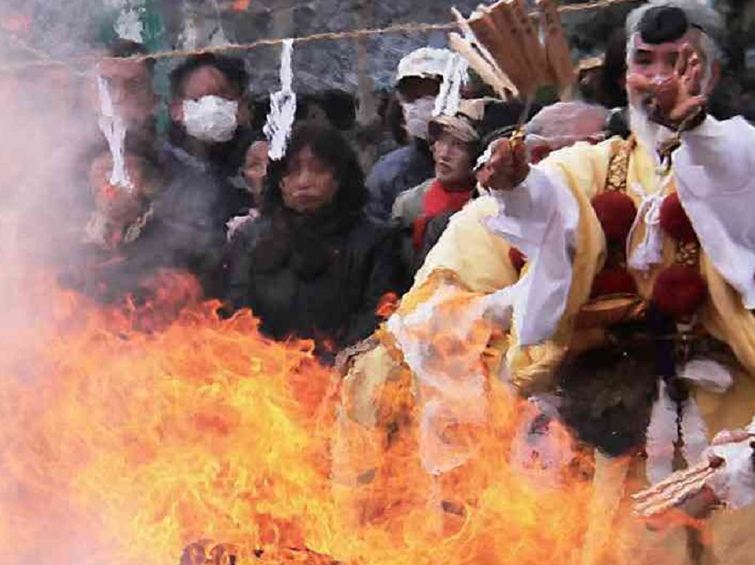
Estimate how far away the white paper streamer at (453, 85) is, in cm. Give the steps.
Opposite edges: (458, 53), (438, 117)
Physical span: about 30.7 cm
Apparent span = sqrt((458 - 438)^2 + (117 - 53)^2) = 67 px
Focal length: about 1810 px
Depth = focal length * physical span / apparent span = 1810 * 30.7 / 67 = 829.4 cm
